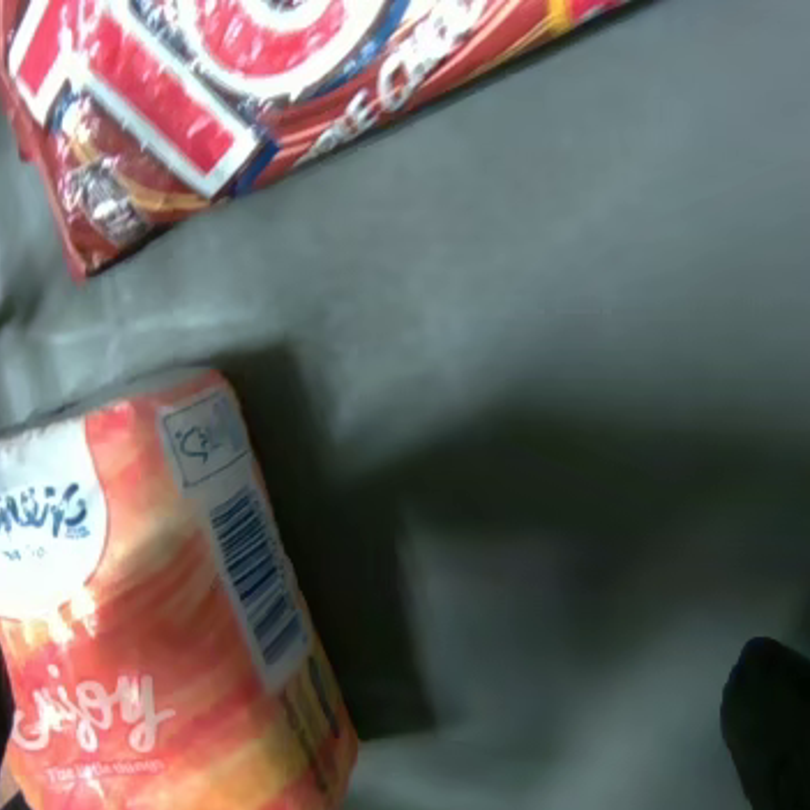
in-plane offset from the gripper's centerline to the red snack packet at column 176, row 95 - Left: 1 inch, then up: 3 inches
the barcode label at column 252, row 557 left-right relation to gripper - Left
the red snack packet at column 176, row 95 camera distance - 4 inches
